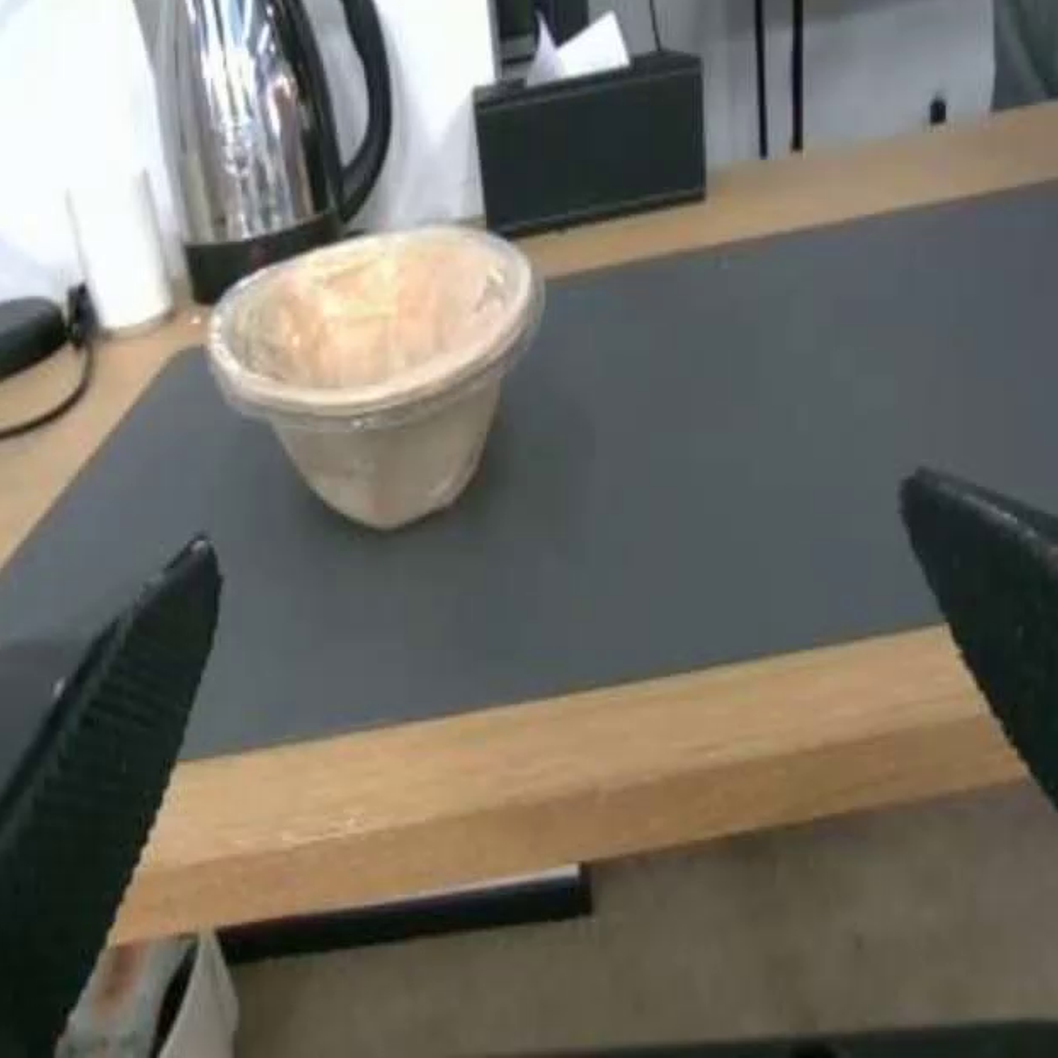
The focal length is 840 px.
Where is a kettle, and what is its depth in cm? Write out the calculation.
Pixel: (262, 184)
Opposite edges: (158, 119), (390, 83)
Size in the image = √((390 − 158)² + (119 − 83)²) = 235 px
Physical size ≈ 20.2 cm
Depth = focal length × physical size ÷ size in the image = 840 × 20.2 ÷ 235 = 72.2 cm
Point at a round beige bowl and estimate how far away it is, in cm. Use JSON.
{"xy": [369, 346], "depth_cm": 45.4}
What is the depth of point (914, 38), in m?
2.694
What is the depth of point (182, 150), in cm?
70.1
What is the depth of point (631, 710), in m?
0.246
